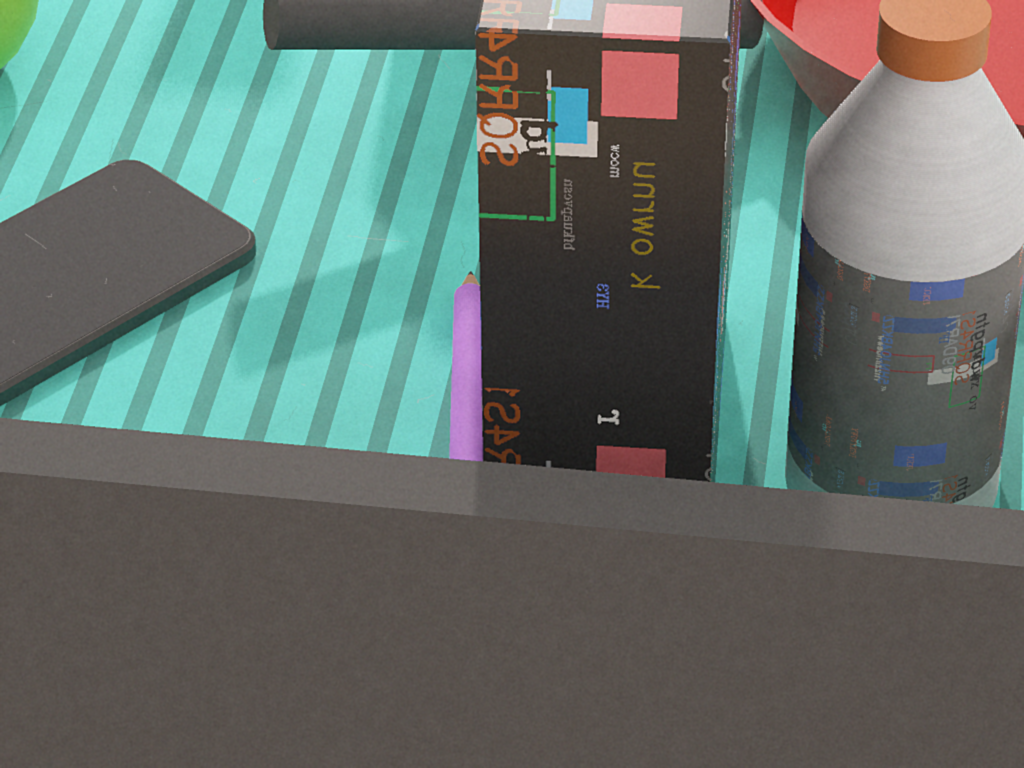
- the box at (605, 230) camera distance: 759mm
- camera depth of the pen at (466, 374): 953mm
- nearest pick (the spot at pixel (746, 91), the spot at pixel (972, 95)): the spot at pixel (972, 95)
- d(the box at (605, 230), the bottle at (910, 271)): 119mm
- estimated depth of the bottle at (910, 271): 841mm
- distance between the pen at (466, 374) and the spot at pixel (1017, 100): 248mm
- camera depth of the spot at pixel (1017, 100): 1079mm
